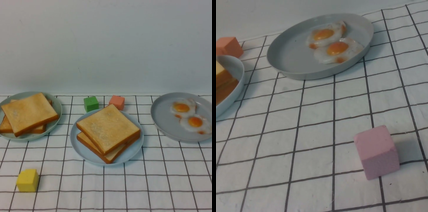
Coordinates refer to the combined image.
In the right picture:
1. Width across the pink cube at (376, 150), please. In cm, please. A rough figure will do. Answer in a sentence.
A grasp on the pink cube at (376, 150) requires a jaw opening of about 3 centimetres.
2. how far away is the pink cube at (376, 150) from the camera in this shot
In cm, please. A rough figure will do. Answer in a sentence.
In camera coordinates, the pink cube at (376, 150) has a depth of 25 centimetres.
